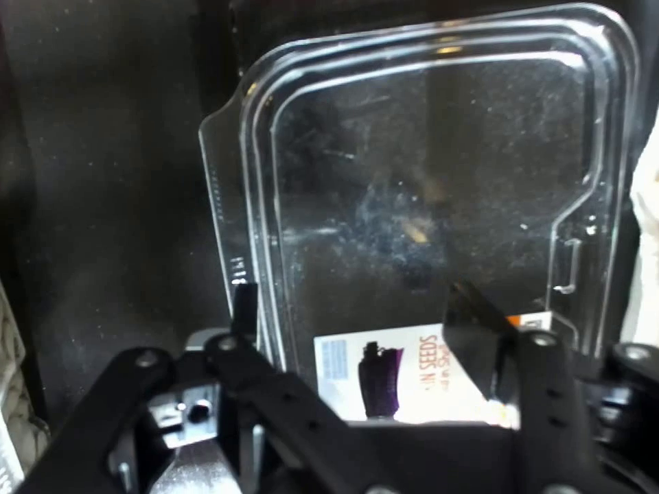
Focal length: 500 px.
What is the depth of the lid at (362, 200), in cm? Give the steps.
True size ≈ 14.1 cm
Edges: (215, 216), (623, 174)
Apparent size = √((623 − 215)² + (216 − 174)²) = 410 px
Distance from the camera = focal length × true size / apparent size = 500 × 14.1 / 410 = 17.2 cm
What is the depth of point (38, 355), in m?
0.191
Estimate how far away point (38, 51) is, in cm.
15.1
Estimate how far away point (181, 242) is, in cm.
17.6
